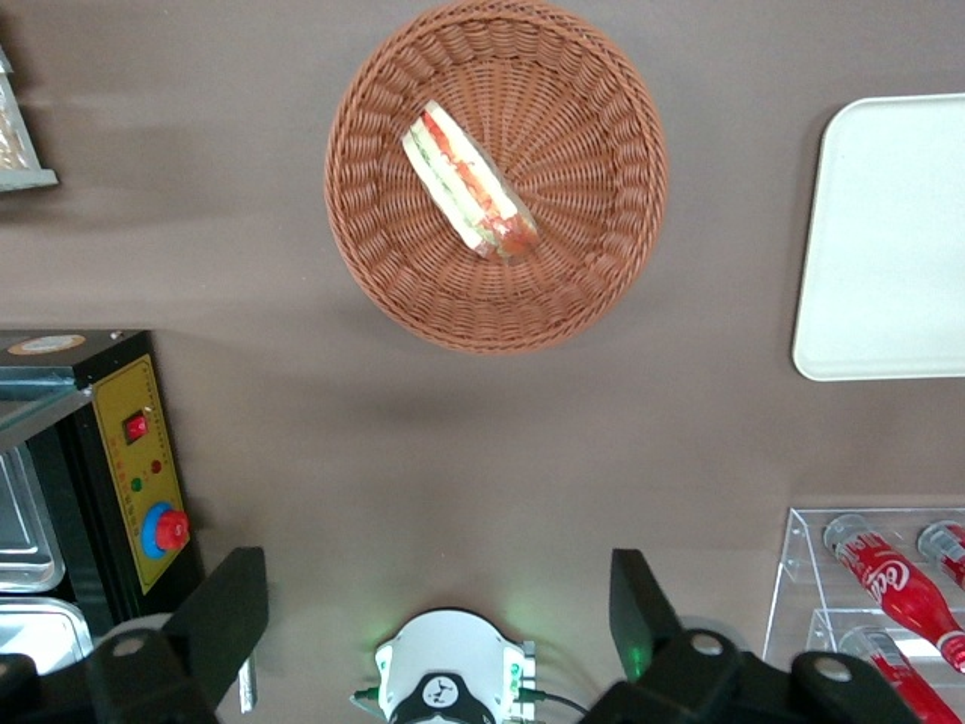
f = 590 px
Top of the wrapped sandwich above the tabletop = 13.1 centimeters
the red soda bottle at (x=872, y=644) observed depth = 63.9 centimeters
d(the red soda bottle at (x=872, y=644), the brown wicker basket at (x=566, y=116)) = 64.5 centimeters
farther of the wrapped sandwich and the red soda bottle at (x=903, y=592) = the red soda bottle
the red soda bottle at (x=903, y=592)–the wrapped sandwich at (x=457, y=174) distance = 55.6 centimeters
